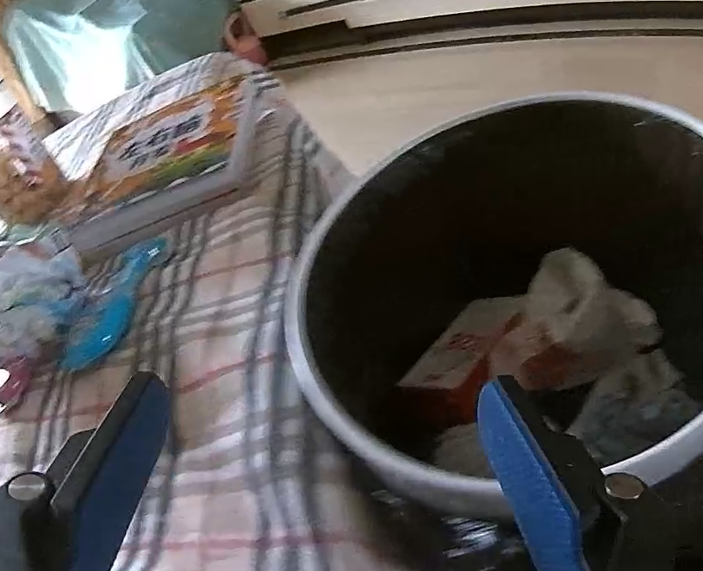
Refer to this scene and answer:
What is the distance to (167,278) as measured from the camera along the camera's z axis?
0.986 feet

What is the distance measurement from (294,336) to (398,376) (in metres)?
0.097

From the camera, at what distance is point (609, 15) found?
1262 millimetres

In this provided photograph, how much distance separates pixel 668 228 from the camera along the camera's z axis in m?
0.233

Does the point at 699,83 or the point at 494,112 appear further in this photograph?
the point at 699,83

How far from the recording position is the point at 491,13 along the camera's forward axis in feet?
4.757

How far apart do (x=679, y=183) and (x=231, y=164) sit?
0.900ft

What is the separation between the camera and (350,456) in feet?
0.616

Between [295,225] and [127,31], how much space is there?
1.739 meters

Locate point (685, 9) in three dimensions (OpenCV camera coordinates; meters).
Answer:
(0.946, -0.734, 1.106)

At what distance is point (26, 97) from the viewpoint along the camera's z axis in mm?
2077

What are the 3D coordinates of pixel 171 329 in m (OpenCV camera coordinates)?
(-0.092, 0.024, 0.261)

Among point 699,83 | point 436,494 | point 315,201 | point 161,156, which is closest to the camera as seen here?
point 436,494

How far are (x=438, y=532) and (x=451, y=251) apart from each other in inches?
6.62

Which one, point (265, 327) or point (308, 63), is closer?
point (265, 327)

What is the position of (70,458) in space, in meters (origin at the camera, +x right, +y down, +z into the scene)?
(-0.049, 0.032, 0.081)

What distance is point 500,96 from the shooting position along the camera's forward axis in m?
1.262

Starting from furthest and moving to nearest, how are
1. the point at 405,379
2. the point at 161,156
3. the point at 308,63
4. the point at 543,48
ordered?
the point at 308,63 > the point at 543,48 > the point at 161,156 > the point at 405,379

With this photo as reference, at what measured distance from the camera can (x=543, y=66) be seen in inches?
50.29

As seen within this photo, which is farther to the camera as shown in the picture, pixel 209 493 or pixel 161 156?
pixel 161 156

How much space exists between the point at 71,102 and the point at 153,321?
2.232 metres

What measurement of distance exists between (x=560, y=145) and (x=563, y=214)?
0.144ft

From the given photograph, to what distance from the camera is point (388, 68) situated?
5.299 feet
